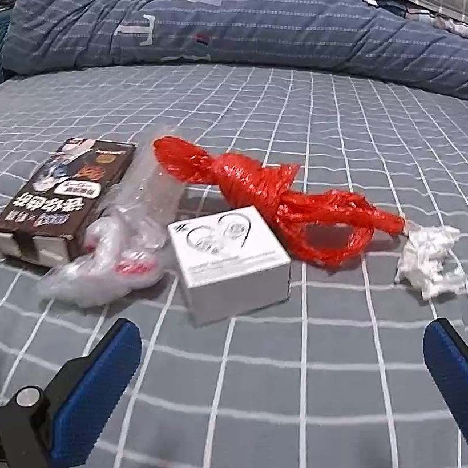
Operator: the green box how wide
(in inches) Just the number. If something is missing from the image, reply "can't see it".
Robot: can't see it
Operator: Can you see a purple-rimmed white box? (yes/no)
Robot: No
